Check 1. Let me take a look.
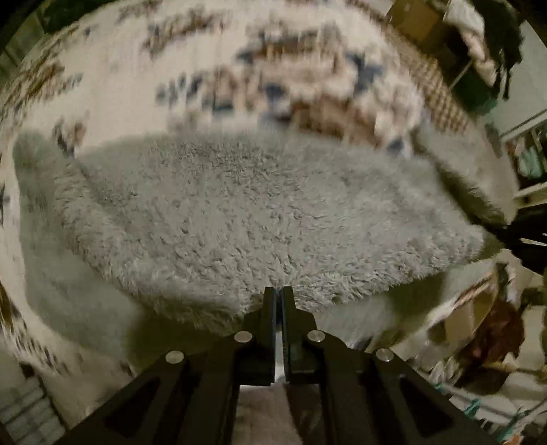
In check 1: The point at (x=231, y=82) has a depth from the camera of 11 inches.
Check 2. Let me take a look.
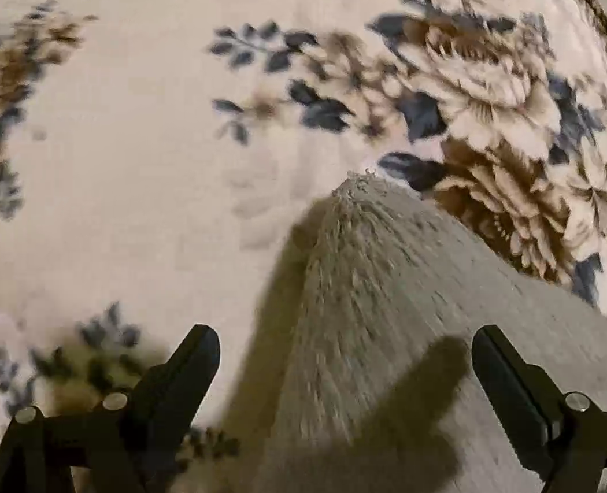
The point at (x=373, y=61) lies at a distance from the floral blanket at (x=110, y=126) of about 8 inches.
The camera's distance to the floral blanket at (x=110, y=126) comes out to 8 inches.
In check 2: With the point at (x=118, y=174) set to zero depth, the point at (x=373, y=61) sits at 2 inches.
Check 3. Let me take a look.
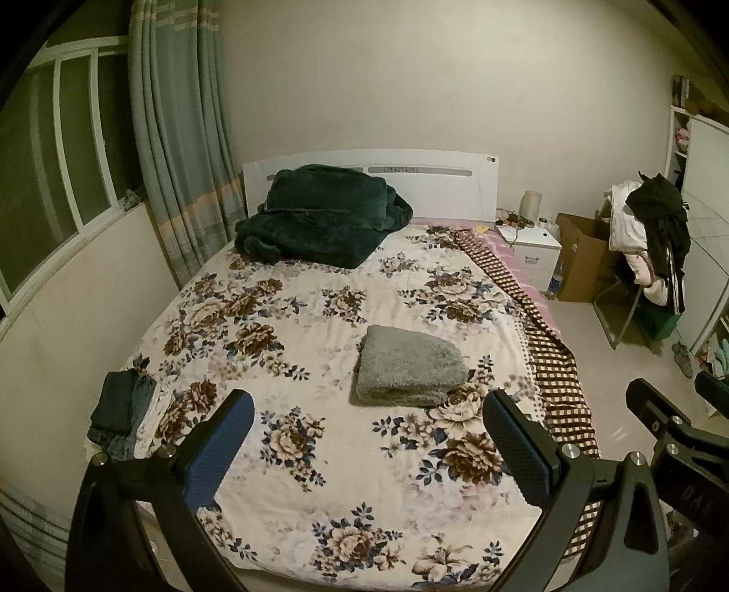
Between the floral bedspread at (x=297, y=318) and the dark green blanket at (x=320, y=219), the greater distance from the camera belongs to the dark green blanket.
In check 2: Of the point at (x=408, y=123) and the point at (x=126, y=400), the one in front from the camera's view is the point at (x=126, y=400).
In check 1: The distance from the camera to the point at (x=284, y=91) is 11 inches.
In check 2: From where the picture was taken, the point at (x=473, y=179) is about 9 inches away.
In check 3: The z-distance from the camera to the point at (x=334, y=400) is 30 inches.
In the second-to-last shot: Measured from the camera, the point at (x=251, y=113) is 9 inches away.
